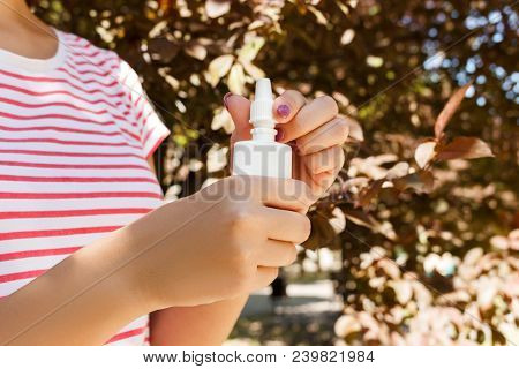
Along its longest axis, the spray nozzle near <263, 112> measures 3.5 centimeters.
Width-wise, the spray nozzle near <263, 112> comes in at 1.2 centimeters.
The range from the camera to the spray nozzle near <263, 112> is 54.1 centimeters.
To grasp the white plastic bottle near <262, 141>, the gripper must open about 3.2 centimeters.
